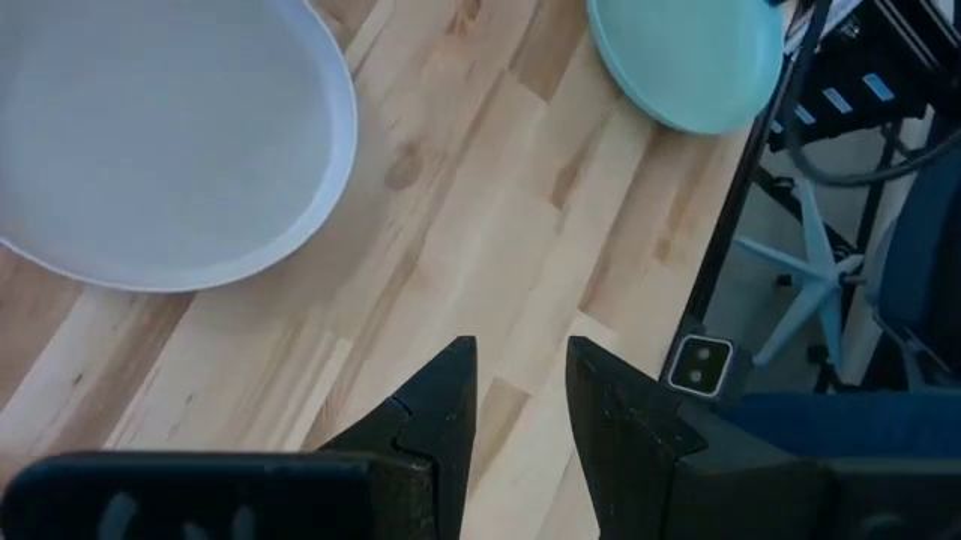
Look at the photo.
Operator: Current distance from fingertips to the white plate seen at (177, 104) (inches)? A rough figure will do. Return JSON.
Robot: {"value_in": 10}
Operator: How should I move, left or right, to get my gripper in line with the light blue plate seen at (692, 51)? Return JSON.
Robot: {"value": "right"}
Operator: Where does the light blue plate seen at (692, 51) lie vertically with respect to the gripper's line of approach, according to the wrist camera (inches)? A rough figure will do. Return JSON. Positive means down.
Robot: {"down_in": -4}
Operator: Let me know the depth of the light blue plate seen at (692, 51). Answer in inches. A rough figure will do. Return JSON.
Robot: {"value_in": 16}
